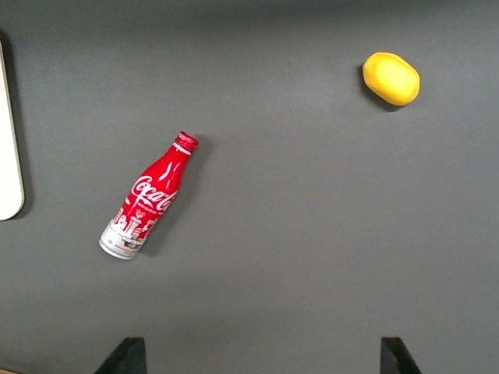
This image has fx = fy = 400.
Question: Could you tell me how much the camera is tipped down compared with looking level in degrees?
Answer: 84°.

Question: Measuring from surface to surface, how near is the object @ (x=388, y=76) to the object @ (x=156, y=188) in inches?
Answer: 9 inches.

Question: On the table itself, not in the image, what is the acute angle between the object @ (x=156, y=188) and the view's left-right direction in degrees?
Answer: 55°.

